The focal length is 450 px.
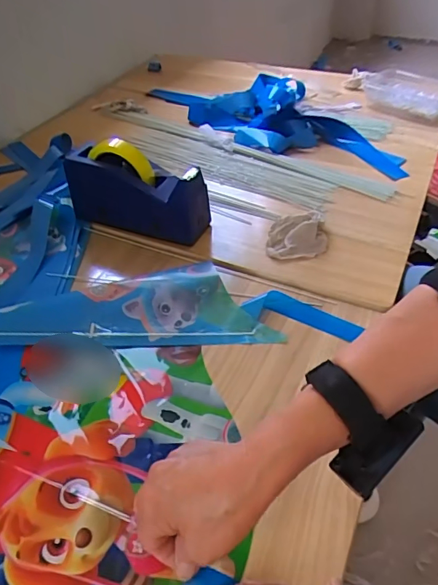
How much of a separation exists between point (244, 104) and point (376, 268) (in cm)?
48.3

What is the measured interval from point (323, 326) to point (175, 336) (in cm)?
17.2

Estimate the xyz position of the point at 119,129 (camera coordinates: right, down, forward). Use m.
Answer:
(-0.206, -0.339, 0.939)

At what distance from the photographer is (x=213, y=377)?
1.577 feet

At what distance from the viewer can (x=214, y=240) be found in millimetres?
644

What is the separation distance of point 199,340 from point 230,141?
0.476 metres

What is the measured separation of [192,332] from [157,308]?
0.051m

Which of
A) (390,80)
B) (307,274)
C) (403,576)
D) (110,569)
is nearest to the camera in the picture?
(110,569)

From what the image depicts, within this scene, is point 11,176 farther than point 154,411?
Yes

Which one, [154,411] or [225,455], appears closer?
[225,455]

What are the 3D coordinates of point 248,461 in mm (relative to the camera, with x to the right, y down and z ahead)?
(19, 110, 294)

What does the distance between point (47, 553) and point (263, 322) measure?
313 mm

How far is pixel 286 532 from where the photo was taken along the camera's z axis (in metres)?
0.365

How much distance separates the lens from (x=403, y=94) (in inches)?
36.17

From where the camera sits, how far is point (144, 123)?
0.937 m

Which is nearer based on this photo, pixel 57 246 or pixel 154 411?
pixel 154 411

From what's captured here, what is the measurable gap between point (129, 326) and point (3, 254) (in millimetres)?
247

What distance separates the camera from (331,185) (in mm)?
735

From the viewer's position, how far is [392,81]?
953mm

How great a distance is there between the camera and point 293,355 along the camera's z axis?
1.640ft

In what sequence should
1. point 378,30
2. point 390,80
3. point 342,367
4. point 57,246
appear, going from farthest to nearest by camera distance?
point 378,30
point 390,80
point 57,246
point 342,367

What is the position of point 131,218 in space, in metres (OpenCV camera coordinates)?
(-0.124, -0.105, 0.642)

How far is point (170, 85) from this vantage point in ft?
3.822
